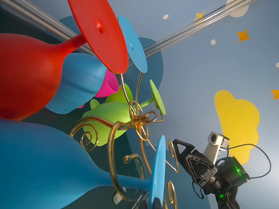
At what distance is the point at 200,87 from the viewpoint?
782 millimetres

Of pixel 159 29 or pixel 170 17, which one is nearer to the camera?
pixel 170 17

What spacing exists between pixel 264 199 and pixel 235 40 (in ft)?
2.389

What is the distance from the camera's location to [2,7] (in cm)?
41.9

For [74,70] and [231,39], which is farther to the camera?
[231,39]

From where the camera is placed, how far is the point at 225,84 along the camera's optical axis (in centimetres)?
74.1

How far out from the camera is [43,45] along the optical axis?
150 millimetres

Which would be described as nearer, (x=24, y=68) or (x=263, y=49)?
(x=24, y=68)

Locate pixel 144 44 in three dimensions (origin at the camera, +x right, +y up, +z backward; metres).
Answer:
(0.033, 0.295, -0.849)

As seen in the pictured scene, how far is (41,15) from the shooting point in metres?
0.471

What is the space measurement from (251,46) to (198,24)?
0.873 feet

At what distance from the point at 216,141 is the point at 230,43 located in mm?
561

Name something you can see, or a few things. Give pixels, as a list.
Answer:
- blue wine glass (6, 168)

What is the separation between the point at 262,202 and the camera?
2.120ft

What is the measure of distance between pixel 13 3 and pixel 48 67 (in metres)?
0.401

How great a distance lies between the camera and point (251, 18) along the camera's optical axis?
2.360 feet

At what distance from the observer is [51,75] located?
149 millimetres

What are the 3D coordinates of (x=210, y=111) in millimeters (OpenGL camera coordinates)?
(370, -38, -756)
